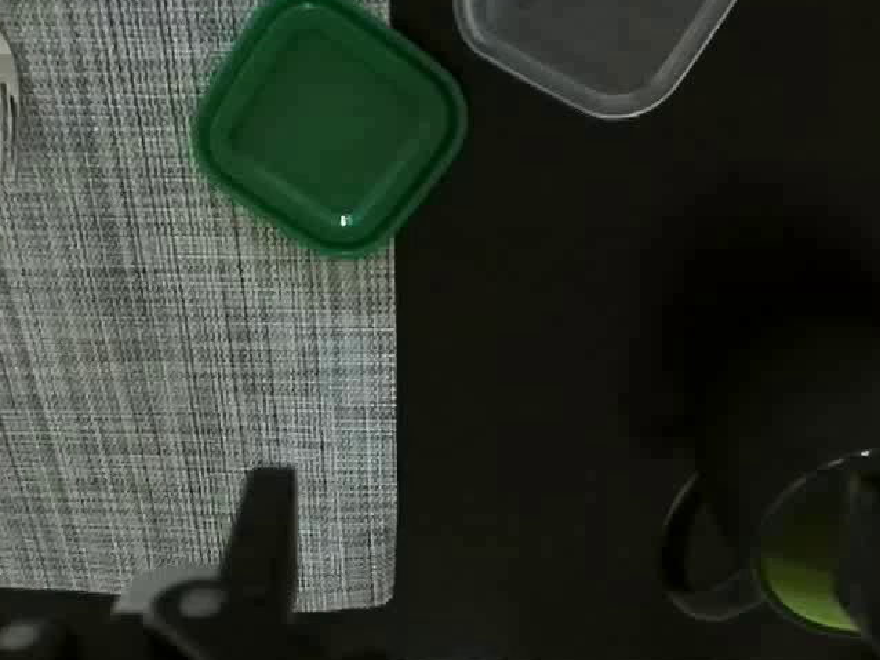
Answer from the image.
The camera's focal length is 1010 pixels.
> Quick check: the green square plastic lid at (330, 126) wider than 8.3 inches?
No
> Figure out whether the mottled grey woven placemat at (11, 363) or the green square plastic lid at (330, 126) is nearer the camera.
The green square plastic lid
